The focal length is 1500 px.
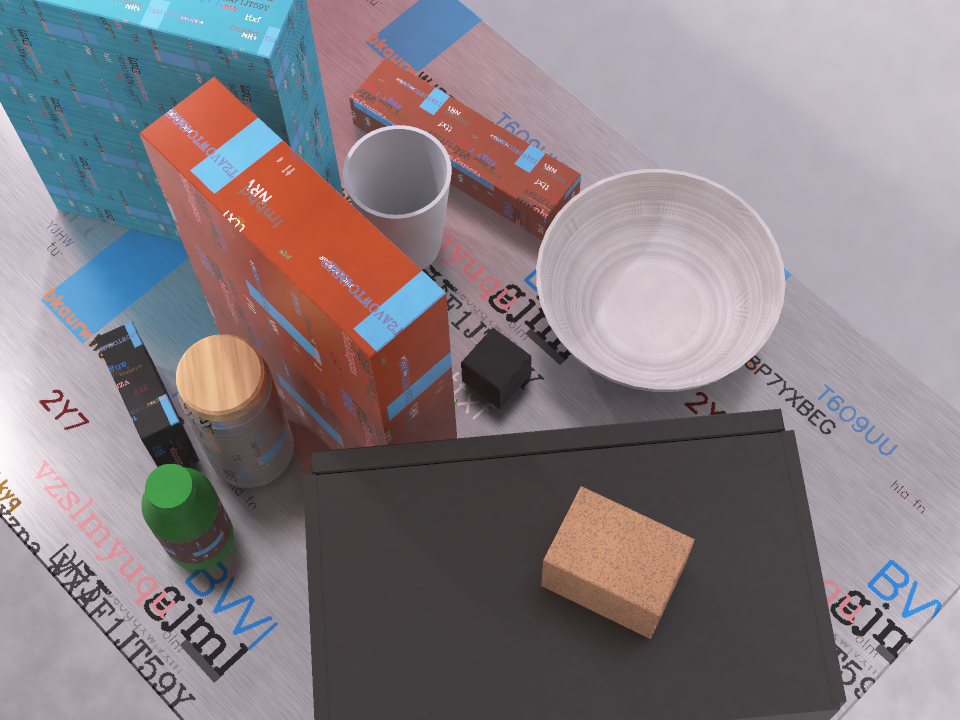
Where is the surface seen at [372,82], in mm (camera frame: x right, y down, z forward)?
(-83, -214, 1159)

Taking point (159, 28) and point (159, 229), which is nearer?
point (159, 28)

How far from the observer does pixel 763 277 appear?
108.5 cm

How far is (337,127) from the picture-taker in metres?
1.187

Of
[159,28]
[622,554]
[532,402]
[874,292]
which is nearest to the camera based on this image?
[622,554]

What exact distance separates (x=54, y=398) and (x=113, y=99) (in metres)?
0.241

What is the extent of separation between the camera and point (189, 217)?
91.2 centimetres

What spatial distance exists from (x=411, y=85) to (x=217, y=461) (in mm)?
337

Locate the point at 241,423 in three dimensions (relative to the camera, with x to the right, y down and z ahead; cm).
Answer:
(-15.2, 4.0, 95.7)

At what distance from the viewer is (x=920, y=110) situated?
1.357 metres

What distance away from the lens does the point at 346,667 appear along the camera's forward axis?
81.6 centimetres

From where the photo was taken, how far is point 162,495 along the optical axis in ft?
3.121

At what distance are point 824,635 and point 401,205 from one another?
19.14 inches

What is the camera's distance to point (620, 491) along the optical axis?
2.805 ft

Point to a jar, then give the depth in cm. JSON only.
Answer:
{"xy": [235, 410], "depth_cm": 94.1}

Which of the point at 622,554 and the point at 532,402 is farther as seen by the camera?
the point at 532,402

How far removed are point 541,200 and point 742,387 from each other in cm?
20.2

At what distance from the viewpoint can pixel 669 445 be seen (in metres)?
0.866
